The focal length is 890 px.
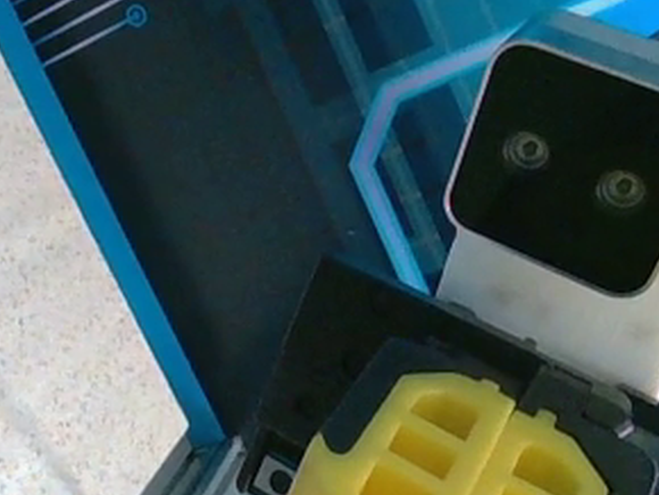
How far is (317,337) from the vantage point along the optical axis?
19.2 cm

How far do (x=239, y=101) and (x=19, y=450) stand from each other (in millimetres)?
319

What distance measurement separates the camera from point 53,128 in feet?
2.331

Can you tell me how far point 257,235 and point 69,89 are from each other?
0.202m

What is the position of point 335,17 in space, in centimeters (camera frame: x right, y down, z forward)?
(0.4, -17.4, 66.9)

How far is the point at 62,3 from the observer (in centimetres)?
71.0

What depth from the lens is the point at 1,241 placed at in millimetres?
589

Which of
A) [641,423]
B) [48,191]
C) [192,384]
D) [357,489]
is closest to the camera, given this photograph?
[357,489]

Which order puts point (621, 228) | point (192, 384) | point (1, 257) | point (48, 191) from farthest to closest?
1. point (192, 384)
2. point (48, 191)
3. point (1, 257)
4. point (621, 228)

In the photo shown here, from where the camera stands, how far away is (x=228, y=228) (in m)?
0.740

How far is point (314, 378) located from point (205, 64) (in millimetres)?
545

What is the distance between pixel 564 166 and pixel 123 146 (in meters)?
0.616

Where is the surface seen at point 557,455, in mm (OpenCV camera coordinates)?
(39, 35, 154)

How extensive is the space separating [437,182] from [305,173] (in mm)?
105

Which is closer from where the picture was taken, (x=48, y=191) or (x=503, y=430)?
(x=503, y=430)

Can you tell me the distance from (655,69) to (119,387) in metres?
0.564

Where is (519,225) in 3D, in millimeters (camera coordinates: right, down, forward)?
(36, -4, 174)

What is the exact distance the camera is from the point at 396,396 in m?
0.154

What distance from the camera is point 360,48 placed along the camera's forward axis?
2.207 ft

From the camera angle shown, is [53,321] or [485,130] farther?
[53,321]

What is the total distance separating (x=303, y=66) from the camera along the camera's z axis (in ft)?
2.249

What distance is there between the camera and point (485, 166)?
17.2 cm
